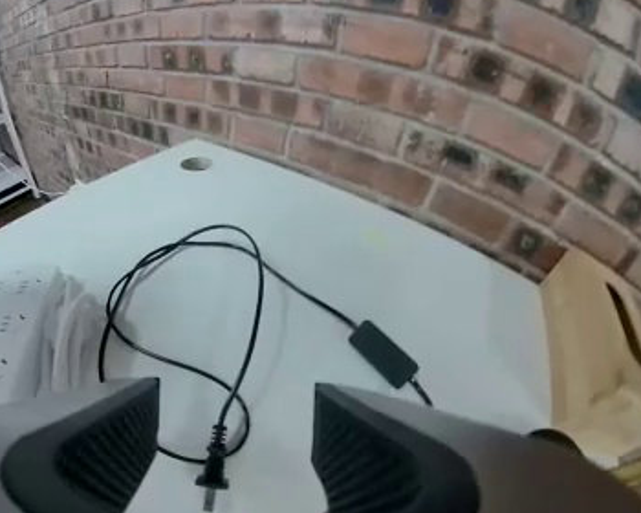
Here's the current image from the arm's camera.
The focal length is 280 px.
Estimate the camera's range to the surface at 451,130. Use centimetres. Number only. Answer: 35.0
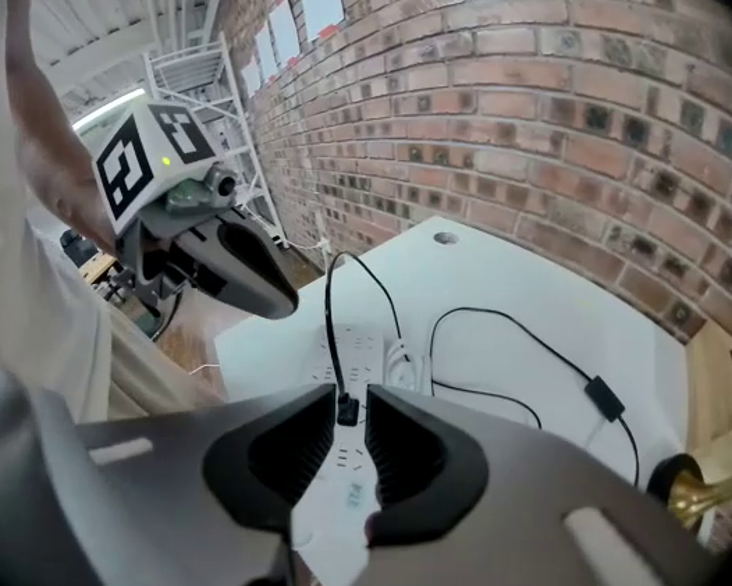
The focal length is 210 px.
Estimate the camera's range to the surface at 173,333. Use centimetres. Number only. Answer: 134.6
